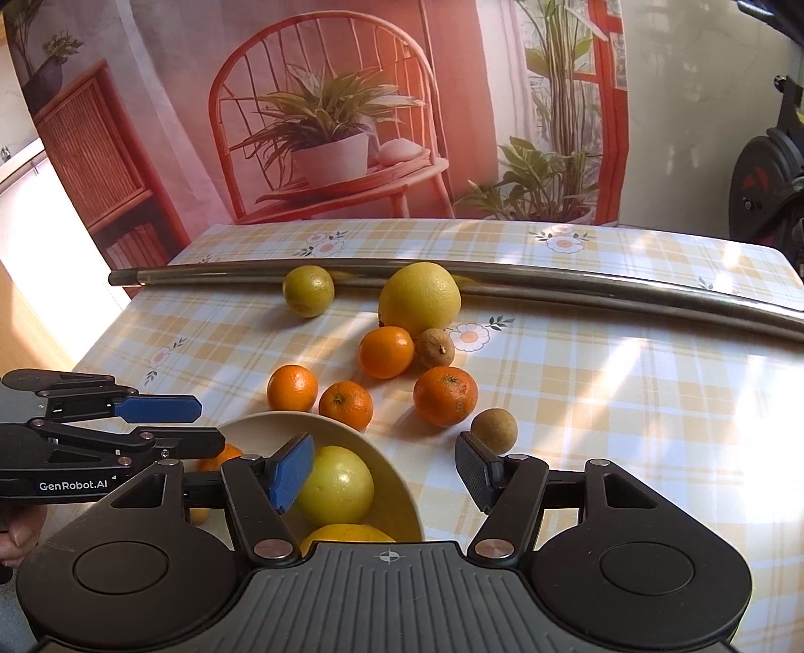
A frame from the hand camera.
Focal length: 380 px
will need to grip the small orange at pixel (386, 350), how wide is it Answer: 39mm
How much is the distance from the small orange at pixel (386, 350) to the brown nut-like fruit at pixel (433, 345)? Answer: 32mm
Looking at this photo, what's the depth of the yellow lemon at pixel (336, 531)? Answer: 149mm
